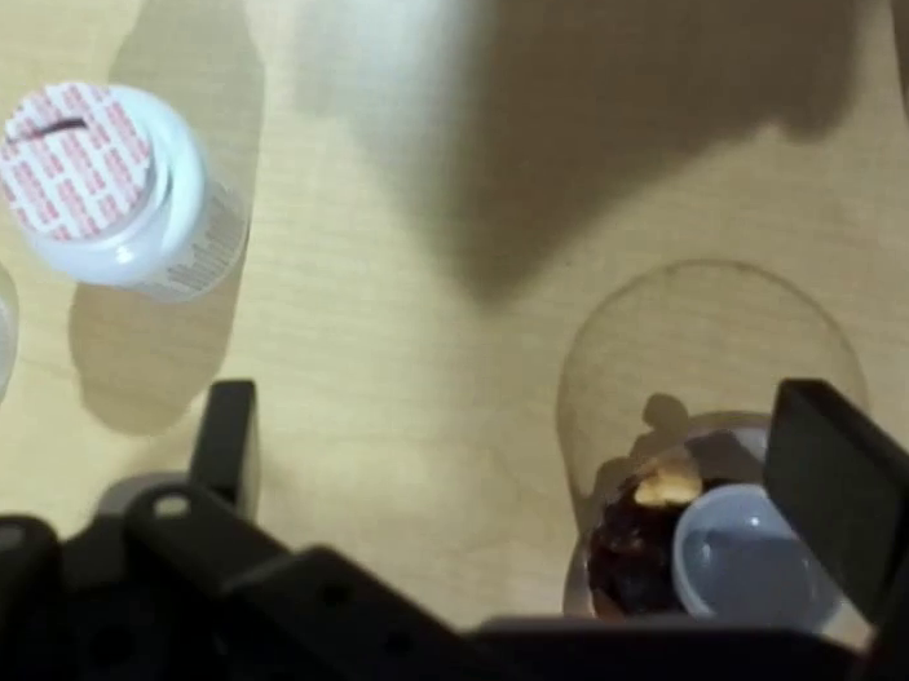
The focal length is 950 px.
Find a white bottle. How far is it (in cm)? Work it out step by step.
Location: (132, 221)
Opposite edges: (39, 254), (193, 136)
Apparent size = √((193 − 39)² + (254 − 136)²) = 194 px
Physical size ≈ 4.7 cm
Distance = focal length × physical size ÷ apparent size = 950 × 4.7 ÷ 194 = 23.0 cm
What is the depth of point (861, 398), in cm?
28.1
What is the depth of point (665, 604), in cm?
25.4
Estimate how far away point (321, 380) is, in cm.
29.6
